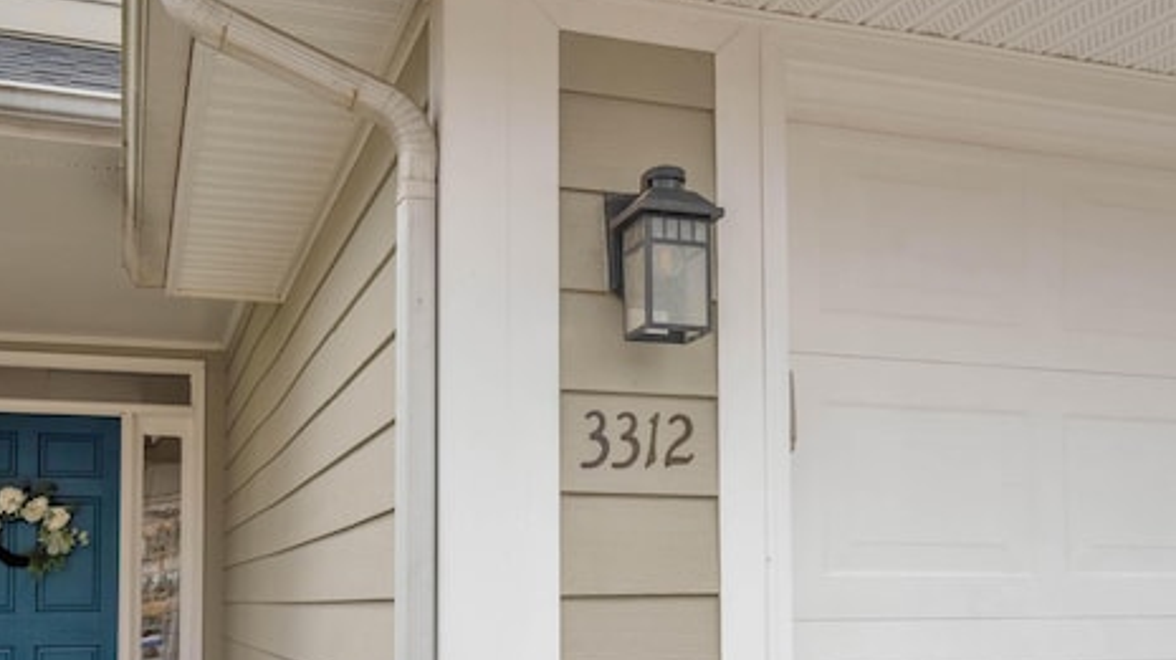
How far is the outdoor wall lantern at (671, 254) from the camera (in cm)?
185.5
